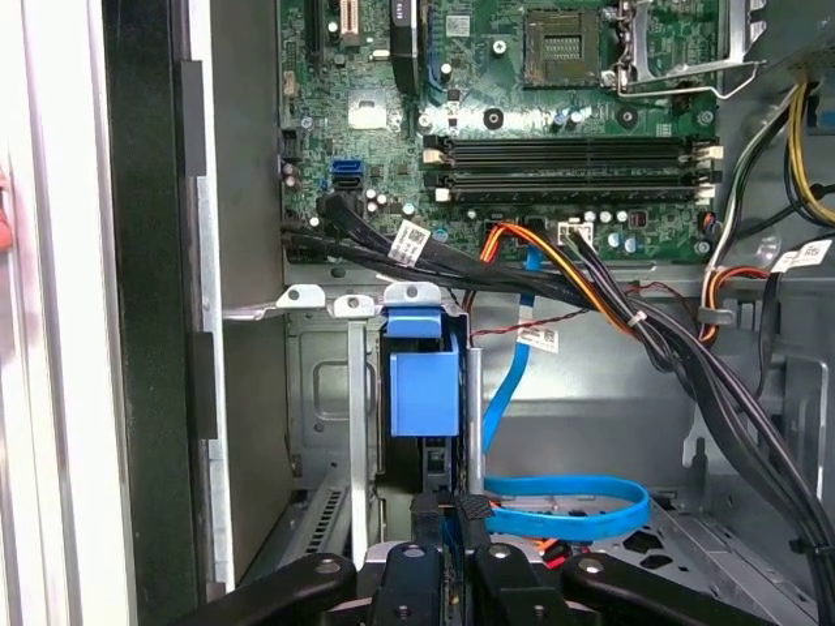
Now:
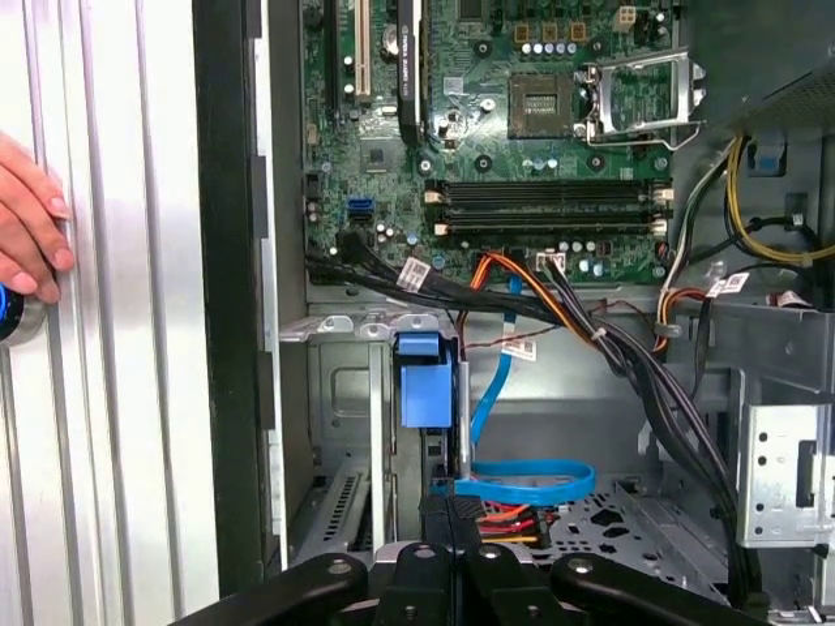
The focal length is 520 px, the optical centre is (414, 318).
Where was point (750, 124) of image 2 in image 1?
[821, 63]
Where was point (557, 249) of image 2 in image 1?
[583, 219]
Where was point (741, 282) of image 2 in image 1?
[822, 251]
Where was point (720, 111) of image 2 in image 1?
[786, 47]
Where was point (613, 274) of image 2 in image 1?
[648, 251]
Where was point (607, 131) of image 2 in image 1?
[641, 78]
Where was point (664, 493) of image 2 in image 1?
[707, 511]
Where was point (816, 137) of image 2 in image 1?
out of view
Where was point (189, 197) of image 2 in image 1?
hidden
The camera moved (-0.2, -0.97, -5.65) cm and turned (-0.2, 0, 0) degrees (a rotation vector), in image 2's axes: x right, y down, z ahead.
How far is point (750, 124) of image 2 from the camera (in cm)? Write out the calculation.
In image 1: (821, 63)
Lens distortion: small
Without the rotation = (821, 63) rotated by (0.2, 0, 0) degrees = (822, 61)
Disparity in x = 822 - 750 = 72 px
Pixels from centre = 822 - 414 = 408 px
Depth = (focal length * move right - pixels from centre * move ahead) / disparity = (520 * (-0.2) - 408 * (-5.65)) / 72 = (-104 - (-2305.2)) / 72 = 2201.2 / 72 = 30.6 cm
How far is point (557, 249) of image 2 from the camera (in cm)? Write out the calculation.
In image 1: (583, 219)
Lens distortion: small
Without the rotation = (583, 219) rotated by (0.2, 0, 0) degrees = (583, 217)
Disparity in y = 217 - 249 = -32 px
Pixels from centre = 217 - 318 = -101 px
Depth = (focal length * move down - pixels from centre * move ahead) / disparity = (520 * (-0.97) - (-101) * (-5.65)) / (-32) = (-504.4 - 570.65) / (-32) = -1075.05 / (-32) = 33.6 cm
